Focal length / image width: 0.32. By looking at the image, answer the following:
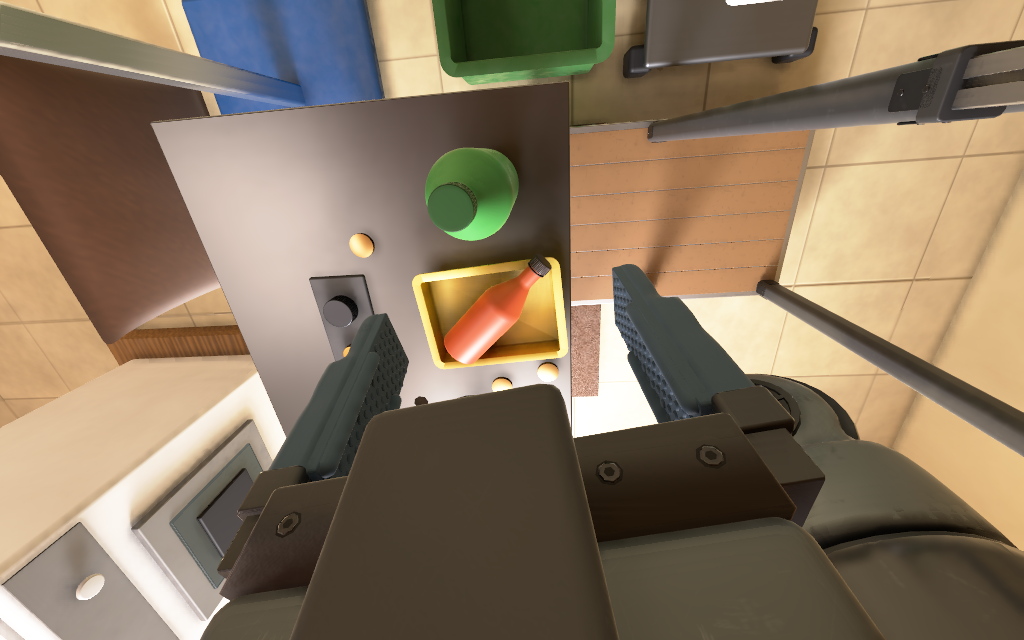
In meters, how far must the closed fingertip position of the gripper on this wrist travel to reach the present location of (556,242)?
0.45

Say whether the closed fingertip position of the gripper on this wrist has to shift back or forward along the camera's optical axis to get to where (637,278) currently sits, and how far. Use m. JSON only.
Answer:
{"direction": "back", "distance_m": 0.024}

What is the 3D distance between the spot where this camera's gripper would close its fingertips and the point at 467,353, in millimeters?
450

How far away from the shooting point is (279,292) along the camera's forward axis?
65.6 cm

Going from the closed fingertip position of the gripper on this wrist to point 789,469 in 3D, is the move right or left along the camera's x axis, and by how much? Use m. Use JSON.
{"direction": "right", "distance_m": 0.056}

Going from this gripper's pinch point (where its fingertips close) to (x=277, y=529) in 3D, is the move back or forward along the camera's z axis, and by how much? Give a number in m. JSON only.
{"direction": "back", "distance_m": 0.090}

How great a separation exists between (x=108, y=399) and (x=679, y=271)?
6.793 feet

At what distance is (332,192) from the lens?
0.58 m

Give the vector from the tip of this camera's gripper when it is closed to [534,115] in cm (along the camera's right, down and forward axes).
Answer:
(3.6, -28.9, 35.7)

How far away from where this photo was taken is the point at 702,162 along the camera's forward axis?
1.10m

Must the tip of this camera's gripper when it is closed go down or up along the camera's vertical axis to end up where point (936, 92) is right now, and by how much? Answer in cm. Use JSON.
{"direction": "up", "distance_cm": 19.6}

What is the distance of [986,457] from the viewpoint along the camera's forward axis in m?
1.32

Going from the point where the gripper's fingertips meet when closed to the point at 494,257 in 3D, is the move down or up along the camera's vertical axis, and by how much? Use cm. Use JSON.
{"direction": "up", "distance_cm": 10.3}

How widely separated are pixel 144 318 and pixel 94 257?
0.19 metres

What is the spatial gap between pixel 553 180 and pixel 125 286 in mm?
1156

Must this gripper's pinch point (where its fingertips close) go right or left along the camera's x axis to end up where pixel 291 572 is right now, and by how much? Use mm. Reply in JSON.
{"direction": "left", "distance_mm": 34}

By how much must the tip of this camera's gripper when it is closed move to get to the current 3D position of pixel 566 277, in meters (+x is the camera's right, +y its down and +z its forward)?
(0.095, -0.070, 0.454)

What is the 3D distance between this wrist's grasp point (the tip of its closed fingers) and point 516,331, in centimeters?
49.9

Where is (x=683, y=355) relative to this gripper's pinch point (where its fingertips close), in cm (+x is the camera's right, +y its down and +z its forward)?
(5.0, 1.1, -6.0)

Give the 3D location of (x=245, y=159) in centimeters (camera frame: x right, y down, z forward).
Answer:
(-41.3, -24.9, 56.3)
